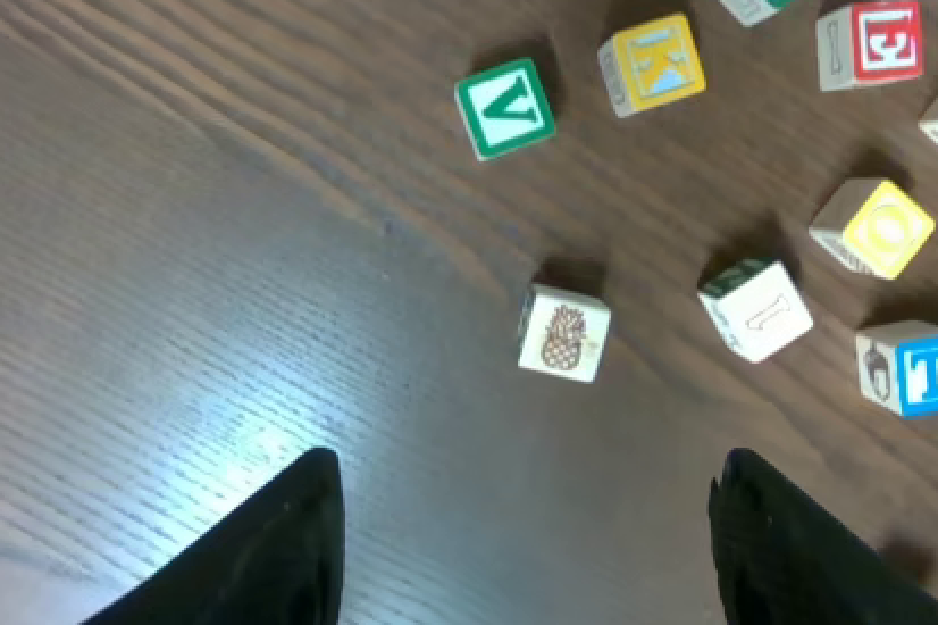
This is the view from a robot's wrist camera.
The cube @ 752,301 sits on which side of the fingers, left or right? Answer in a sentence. With respect to the fingers, the cube @ 752,301 is located on the right.
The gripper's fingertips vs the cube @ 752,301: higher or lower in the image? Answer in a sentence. In the image, the gripper's fingertips appear lower than the cube @ 752,301.
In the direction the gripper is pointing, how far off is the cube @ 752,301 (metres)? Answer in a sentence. Only counting the approach direction, the cube @ 752,301 is forward of the fingertip plane by 0.18 m.
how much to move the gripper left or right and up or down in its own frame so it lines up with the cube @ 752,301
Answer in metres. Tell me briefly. You'd move 0.09 m to the right and 0.08 m down.
